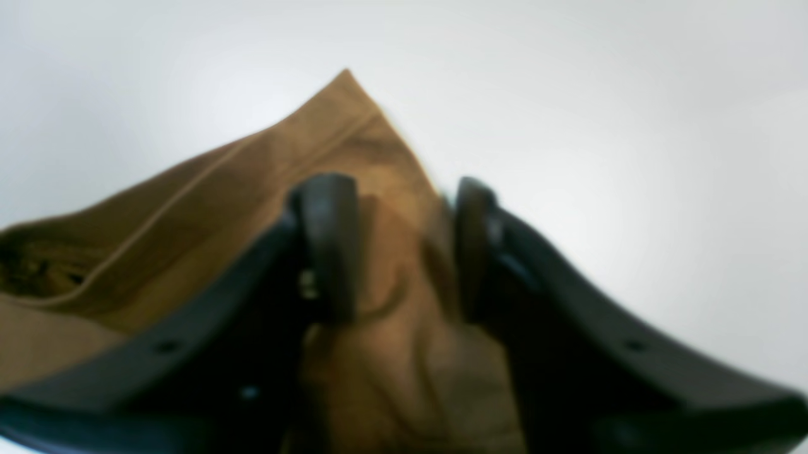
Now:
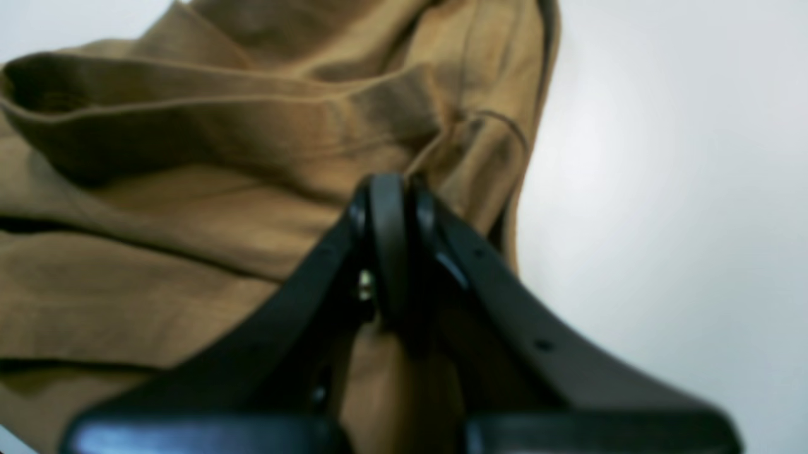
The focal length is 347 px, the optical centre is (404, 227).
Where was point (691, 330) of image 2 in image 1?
out of view
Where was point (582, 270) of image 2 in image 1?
out of view
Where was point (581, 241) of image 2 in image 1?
out of view
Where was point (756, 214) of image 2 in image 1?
out of view
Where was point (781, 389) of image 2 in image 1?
out of view
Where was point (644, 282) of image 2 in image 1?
out of view
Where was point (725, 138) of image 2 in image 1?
out of view
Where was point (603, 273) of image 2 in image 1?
out of view
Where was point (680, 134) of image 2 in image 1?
out of view
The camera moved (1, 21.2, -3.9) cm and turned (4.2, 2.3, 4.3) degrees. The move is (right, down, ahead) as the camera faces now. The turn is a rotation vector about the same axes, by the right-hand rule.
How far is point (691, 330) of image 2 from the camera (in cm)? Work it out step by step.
Match in image 1: out of view, so can't triangulate
Depth ≈ 11.1 cm
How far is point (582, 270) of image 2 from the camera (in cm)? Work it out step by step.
Match in image 1: out of view, so can't triangulate
Depth ≈ 11.8 cm
